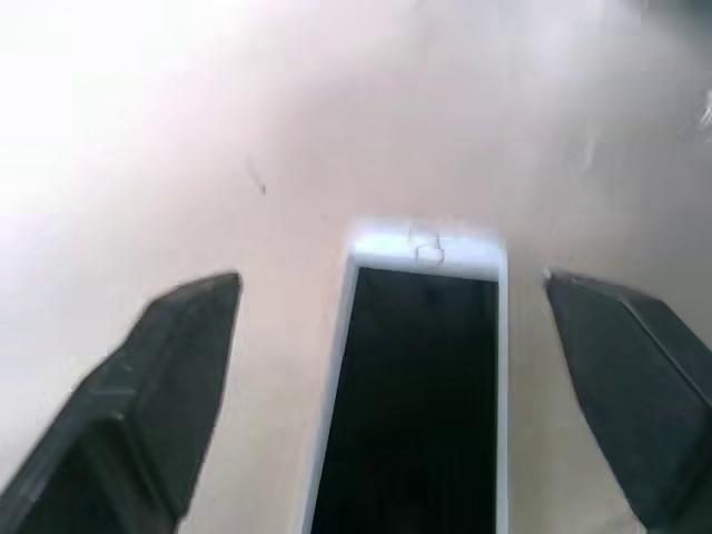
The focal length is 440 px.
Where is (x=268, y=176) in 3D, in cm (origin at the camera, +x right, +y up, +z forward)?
(-3.3, 3.5, 16.6)

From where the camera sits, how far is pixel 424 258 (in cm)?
14.1

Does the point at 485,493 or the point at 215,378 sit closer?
the point at 215,378

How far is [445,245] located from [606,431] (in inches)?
3.07

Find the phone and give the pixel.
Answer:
(422, 377)

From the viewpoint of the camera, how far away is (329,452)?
108 mm

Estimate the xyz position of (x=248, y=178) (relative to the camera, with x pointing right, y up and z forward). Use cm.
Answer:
(-4.1, 3.4, 16.6)

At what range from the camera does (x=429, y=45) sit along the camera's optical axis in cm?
20.7

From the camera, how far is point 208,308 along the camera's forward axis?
81 mm

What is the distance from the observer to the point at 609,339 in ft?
0.247

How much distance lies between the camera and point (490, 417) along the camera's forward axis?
0.112 meters

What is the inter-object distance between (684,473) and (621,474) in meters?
0.015

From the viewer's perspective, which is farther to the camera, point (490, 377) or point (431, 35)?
point (431, 35)

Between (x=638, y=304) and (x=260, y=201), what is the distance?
0.402 ft

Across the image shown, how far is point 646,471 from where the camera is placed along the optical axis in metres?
0.068

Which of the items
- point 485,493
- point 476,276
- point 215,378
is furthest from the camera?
point 476,276

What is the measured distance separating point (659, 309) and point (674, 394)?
0.053 feet

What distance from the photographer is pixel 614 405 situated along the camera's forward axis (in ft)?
0.243
